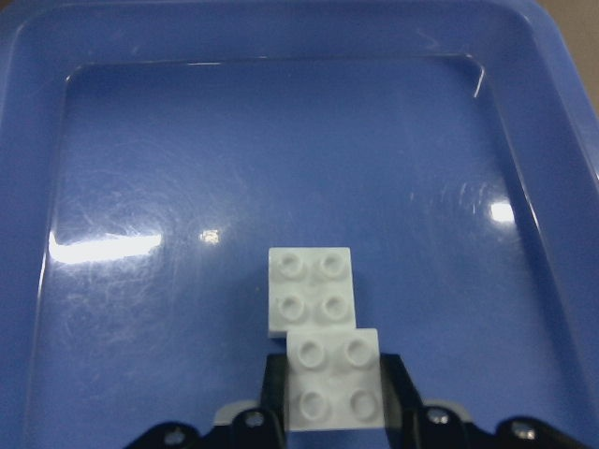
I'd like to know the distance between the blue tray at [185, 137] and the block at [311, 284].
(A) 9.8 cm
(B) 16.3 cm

A

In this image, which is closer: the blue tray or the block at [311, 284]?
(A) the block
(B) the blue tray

A

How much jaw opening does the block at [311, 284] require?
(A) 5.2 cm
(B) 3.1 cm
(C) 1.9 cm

B

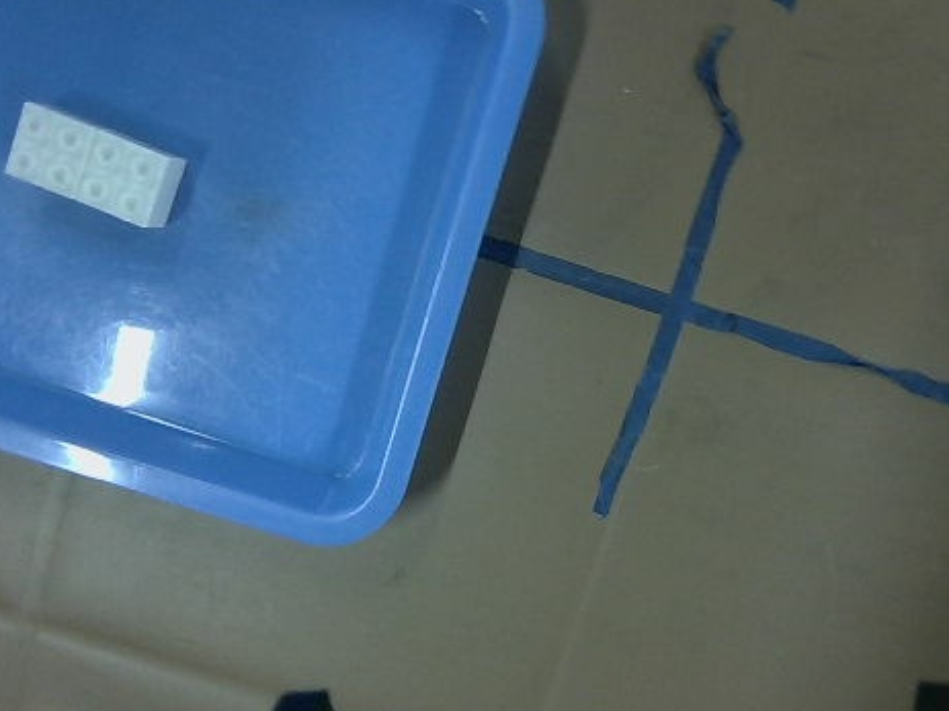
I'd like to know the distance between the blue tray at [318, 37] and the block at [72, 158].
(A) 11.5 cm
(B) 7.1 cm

A

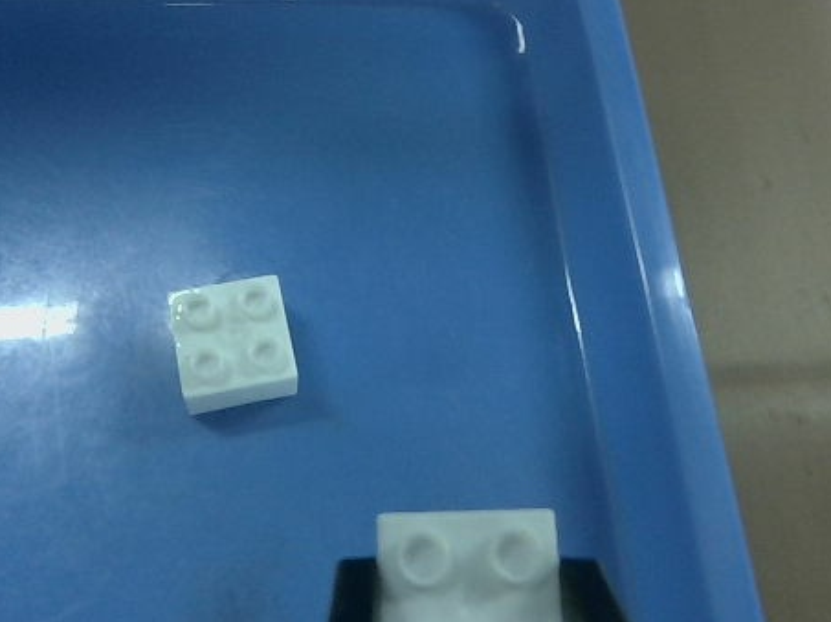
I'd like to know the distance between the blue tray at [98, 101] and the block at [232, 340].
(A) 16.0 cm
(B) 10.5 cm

B

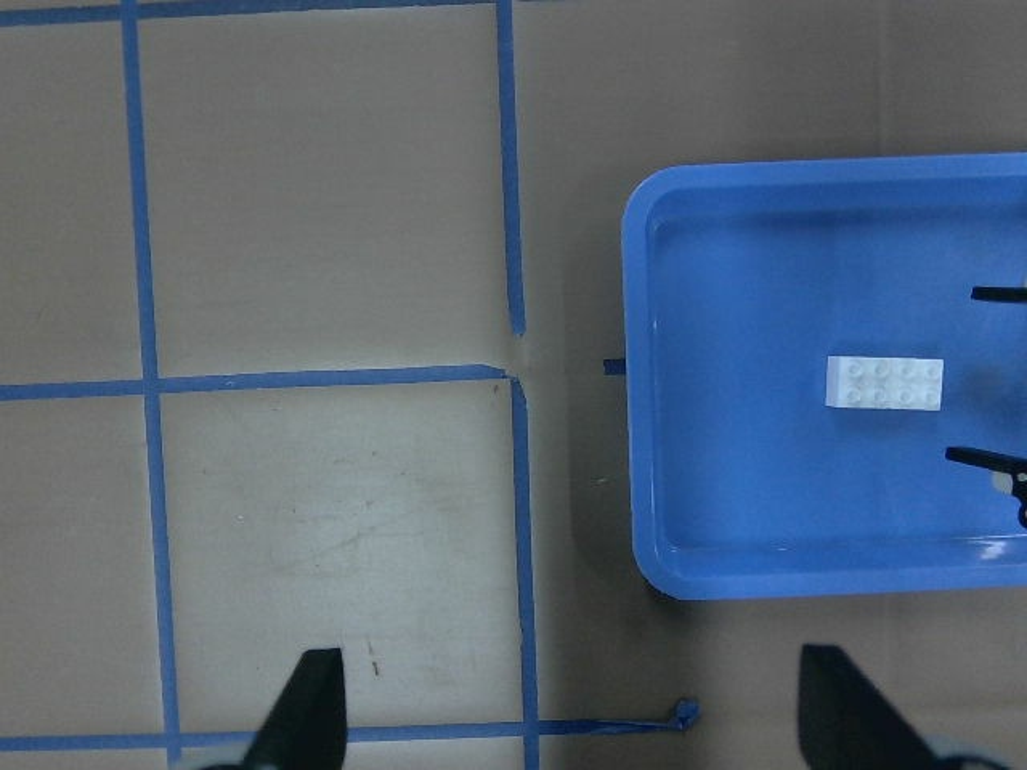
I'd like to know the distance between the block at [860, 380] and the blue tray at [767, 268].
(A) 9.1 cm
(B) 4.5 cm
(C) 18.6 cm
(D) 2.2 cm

A

